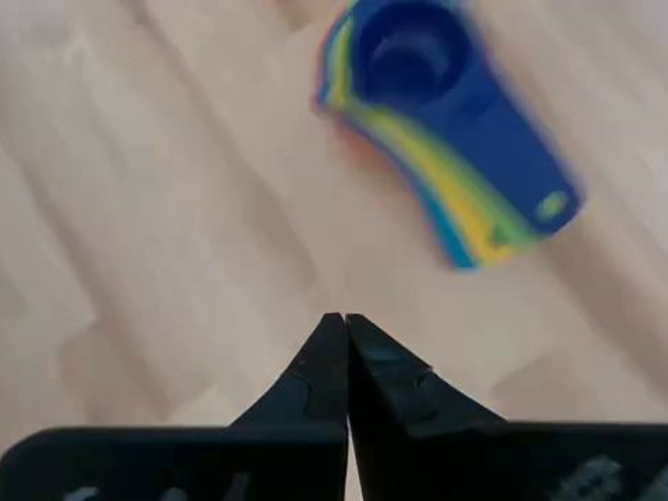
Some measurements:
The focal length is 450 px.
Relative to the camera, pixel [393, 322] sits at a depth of 11 in.
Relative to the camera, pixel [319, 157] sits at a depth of 11 in.
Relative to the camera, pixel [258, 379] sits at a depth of 11 in.
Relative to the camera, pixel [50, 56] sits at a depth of 12 in.
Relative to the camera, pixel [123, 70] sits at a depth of 12 in.
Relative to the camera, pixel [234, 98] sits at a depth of 11 in.
